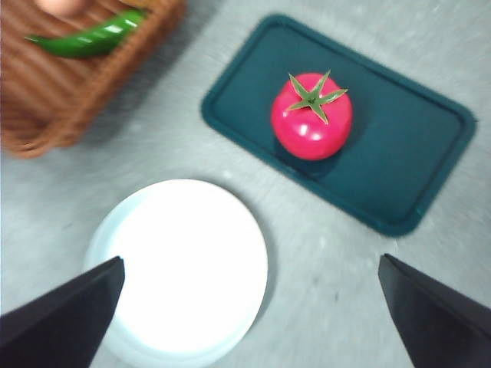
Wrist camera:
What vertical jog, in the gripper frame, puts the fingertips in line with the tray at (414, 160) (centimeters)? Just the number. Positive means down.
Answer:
3.7
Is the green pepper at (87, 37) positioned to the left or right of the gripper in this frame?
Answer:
left
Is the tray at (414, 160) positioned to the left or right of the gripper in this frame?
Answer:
right
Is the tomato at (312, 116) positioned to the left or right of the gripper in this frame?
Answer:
right
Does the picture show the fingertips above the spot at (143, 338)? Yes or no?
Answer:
Yes.
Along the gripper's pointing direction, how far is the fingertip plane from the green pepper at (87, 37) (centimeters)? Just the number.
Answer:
32.5
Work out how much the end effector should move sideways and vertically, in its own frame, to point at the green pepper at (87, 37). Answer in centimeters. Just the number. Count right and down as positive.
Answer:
(-18.7, -8.3)
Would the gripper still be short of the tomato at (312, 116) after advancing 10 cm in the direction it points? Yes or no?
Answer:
Yes.
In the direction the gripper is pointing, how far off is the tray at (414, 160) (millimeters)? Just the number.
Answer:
241
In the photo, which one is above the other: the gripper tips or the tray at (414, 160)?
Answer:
The tray at (414, 160).
